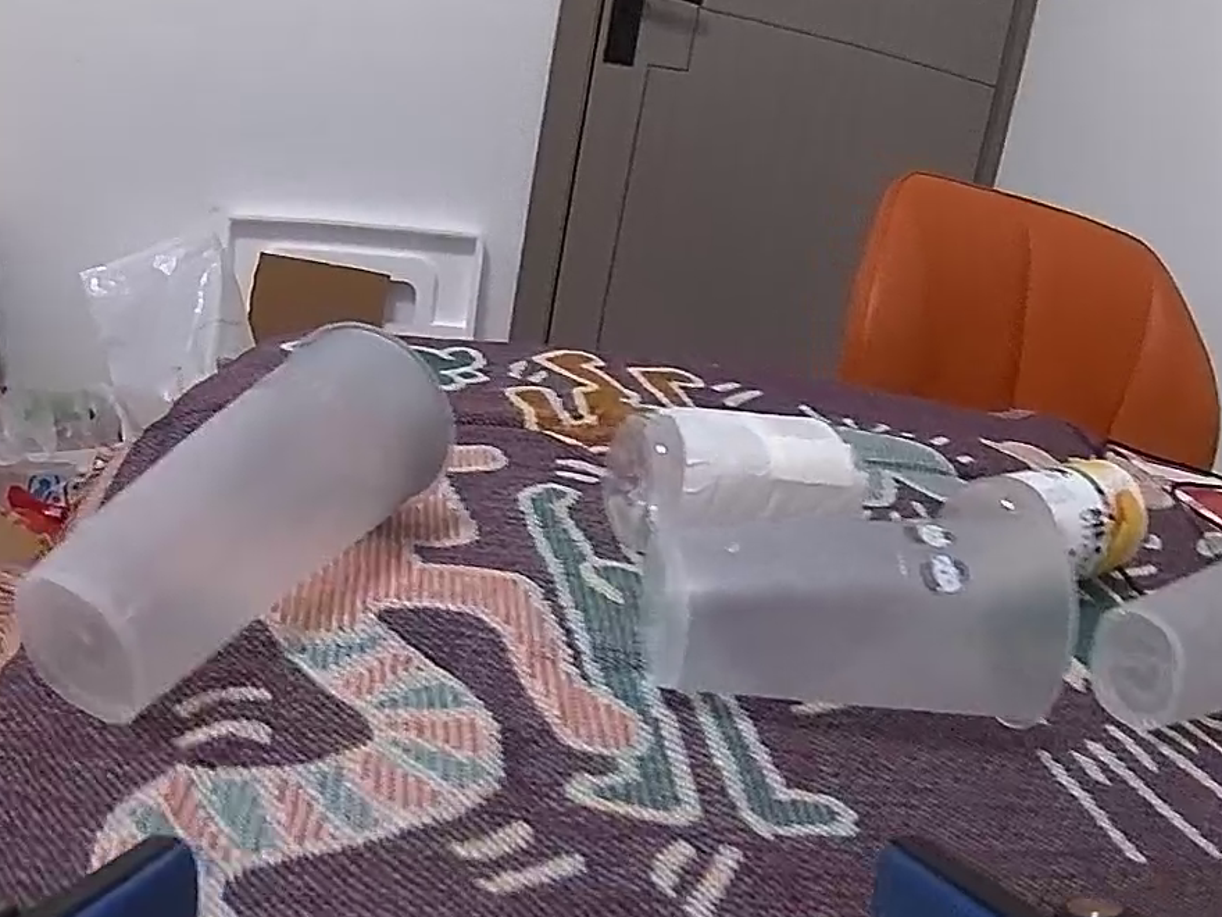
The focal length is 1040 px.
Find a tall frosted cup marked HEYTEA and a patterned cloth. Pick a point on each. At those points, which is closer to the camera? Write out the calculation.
Tall frosted cup marked HEYTEA: pixel (285, 477), depth ≈ 36.0 cm
Patterned cloth: pixel (500, 877), depth ≈ 28.6 cm
Comparison: 28.6 < 36.0
Answer: patterned cloth
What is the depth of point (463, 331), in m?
1.82
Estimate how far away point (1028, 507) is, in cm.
44.4
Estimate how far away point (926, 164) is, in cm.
175.3
